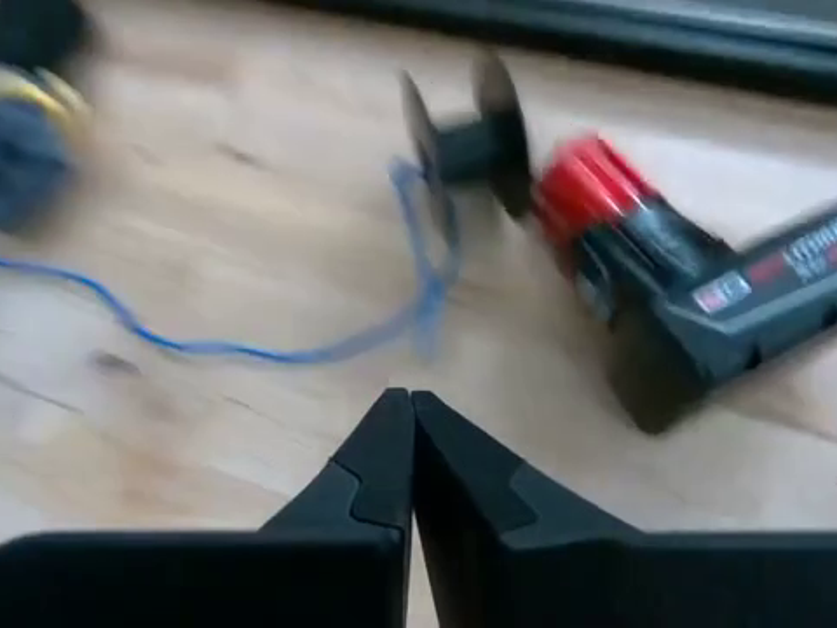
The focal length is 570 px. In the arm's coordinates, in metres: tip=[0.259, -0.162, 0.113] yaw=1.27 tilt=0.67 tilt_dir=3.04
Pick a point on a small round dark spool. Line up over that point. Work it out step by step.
Small round dark spool: at (461, 143)
Spot straight below the gripper: (432, 451)
Offset right in the picture ≈ 0.016 m
Offset up in the picture ≈ 0.111 m
Picture right, in the arm's axes = (cos(yaw), sin(yaw)) = (cos(1.27), sin(1.27)) = (0.296, 0.955)
Picture up, in the arm's axes = (-sin(yaw), cos(yaw)) = (-0.955, 0.296)
Move = offset right × picture right + offset up × picture up = 0.016 × (0.296, 0.955) + 0.111 × (-0.955, 0.296) = (-0.101, 0.048) m
Target = tip + move = (0.259, -0.162) + (-0.101, 0.048) = (0.158, -0.114) m
Length of the move = √((-0.101)² + 0.048²) = 0.112 m
Lined up to begin with (within 0.02 m)? 0.112 ≥ 0.02, so no
